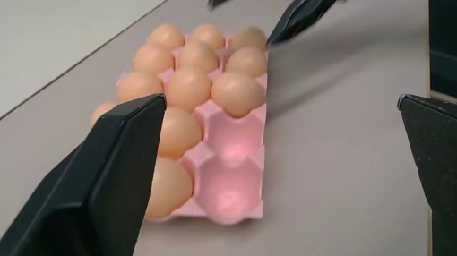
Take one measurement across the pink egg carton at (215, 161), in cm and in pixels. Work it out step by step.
Physical size ≈ 5.9 cm
Opposite edges: (179, 159), (263, 164)
Size in pixels = √((263 − 179)² + (164 − 159)²) = 84 px
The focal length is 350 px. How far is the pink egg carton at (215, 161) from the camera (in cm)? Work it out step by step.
Depth = focal length × physical size / size in pixels = 350 × 5.9 / 84 = 24.6 cm
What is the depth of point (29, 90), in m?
0.349
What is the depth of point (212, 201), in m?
0.238
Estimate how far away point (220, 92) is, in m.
0.281
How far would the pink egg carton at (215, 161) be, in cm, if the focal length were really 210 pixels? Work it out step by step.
Depth = focal length × physical size / size in pixels = 210 × 5.9 / 84 = 14.8 cm
